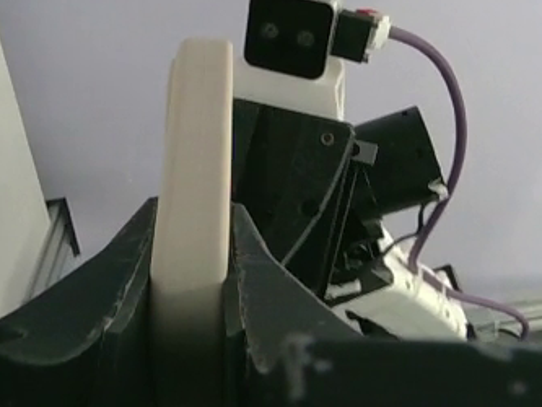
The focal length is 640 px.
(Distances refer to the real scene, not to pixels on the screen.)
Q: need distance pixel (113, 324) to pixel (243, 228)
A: 0.047 meters.
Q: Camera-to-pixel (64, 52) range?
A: 0.758 meters.
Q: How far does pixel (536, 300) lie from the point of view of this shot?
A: 1.058 meters.
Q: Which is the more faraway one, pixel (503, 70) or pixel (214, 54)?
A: Pixel (503, 70).
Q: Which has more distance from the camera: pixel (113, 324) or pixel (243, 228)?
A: Pixel (243, 228).
